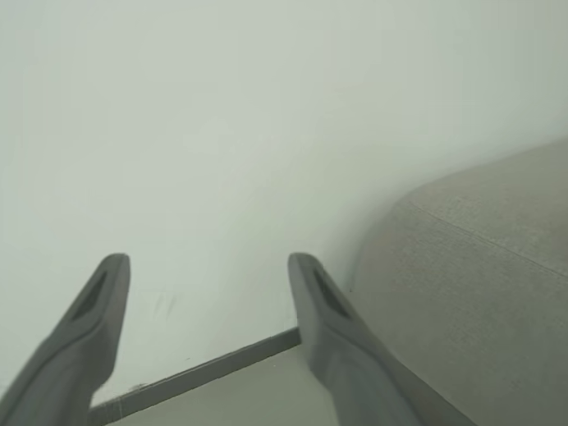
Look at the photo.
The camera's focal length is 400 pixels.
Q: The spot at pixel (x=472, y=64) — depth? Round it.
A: Around 64 centimetres
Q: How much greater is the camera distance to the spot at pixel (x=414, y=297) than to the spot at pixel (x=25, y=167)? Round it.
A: Around 19 centimetres
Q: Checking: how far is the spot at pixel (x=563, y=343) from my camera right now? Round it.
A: Around 42 centimetres
